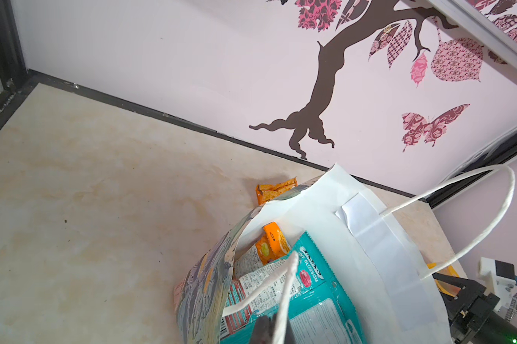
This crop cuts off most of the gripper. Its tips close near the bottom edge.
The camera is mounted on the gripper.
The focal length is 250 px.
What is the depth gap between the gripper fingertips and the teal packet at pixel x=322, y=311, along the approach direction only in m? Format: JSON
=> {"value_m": 0.129}
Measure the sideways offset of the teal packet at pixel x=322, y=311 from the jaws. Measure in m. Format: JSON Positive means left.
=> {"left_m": -0.061}
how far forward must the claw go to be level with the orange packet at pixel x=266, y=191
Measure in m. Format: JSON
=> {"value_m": 0.403}
